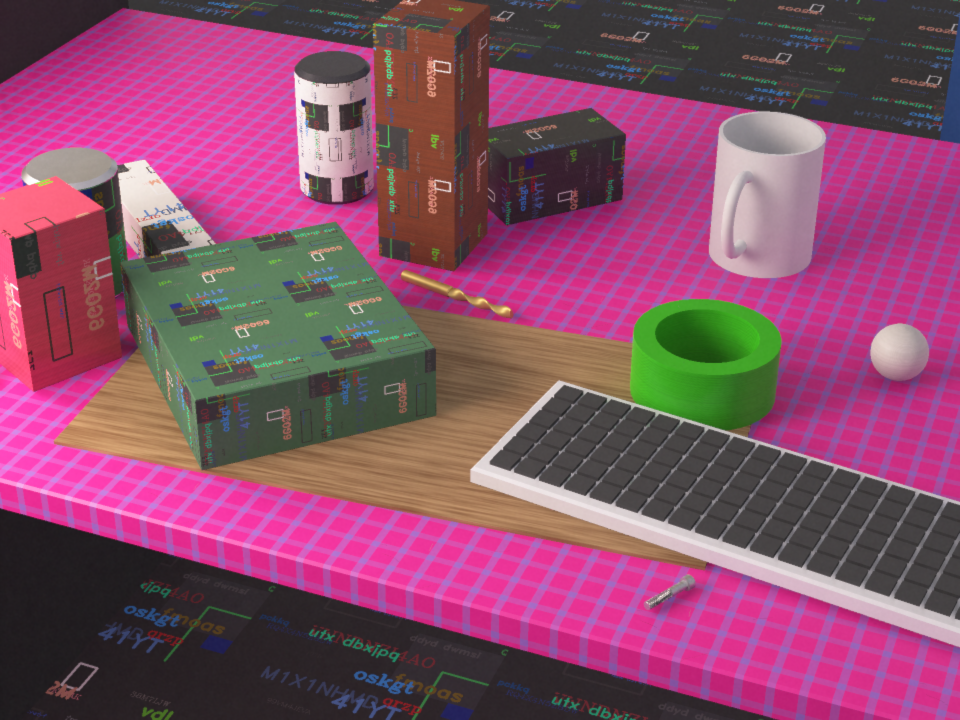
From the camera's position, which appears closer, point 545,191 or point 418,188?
point 418,188

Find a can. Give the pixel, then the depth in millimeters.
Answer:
(334,127), 1526 millimeters

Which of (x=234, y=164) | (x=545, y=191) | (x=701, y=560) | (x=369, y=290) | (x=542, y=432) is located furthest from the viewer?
(x=234, y=164)

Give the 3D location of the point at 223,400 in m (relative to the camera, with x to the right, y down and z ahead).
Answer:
(-0.174, 0.027, 1.196)

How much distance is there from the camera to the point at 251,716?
2094 mm

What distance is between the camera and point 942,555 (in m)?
1.12

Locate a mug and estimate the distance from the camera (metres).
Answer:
(766, 194), 1.421 metres

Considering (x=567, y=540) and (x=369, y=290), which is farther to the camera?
(x=369, y=290)

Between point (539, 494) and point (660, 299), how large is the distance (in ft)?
1.00

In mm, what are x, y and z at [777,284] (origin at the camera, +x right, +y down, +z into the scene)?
(245, -62, 1452)

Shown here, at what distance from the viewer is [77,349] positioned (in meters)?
1.32

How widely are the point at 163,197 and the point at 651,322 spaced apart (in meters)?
0.45

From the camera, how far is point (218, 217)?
1547 mm

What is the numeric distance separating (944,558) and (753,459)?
0.15 metres

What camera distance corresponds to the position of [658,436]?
48.34 inches

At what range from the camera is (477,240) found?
150.3cm

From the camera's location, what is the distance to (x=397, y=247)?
147.6 cm

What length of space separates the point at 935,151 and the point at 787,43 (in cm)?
231.2

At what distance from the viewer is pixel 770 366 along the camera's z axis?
1259 millimetres
